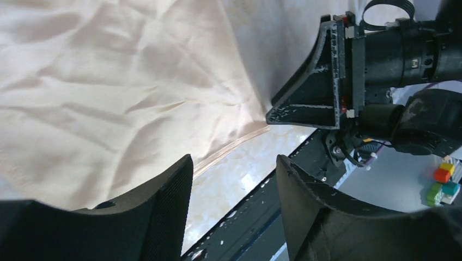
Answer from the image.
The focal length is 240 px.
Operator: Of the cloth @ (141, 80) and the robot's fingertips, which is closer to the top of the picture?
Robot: The cloth @ (141, 80).
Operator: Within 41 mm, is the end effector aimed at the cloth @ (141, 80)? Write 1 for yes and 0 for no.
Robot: 0
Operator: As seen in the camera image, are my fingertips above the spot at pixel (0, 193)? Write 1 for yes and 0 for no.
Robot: 1.
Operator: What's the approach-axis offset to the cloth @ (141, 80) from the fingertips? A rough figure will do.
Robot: 4 in.
